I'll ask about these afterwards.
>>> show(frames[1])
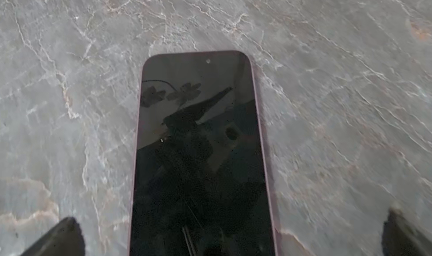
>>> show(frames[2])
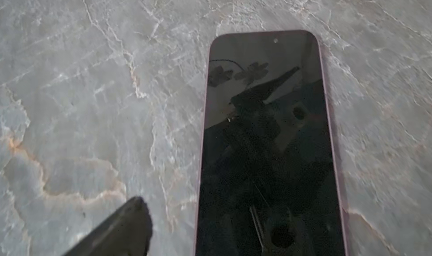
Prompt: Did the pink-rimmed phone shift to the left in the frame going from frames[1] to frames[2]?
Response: no

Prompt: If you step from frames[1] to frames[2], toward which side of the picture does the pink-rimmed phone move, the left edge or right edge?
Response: right edge

